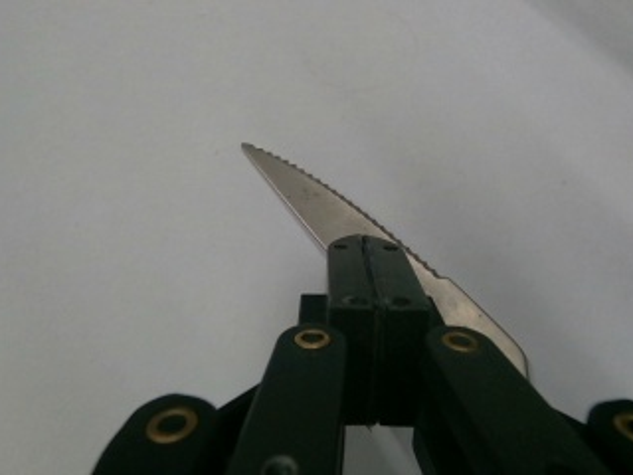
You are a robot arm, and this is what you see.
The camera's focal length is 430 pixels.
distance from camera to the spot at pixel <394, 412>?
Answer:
about 3.0 in
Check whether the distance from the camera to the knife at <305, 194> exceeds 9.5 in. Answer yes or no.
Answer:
no
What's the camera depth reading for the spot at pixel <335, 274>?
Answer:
about 3.3 in
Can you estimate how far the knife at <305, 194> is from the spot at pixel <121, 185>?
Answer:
about 2.4 in
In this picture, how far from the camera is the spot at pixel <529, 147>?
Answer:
about 5.0 in
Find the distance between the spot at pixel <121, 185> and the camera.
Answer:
about 5.1 in
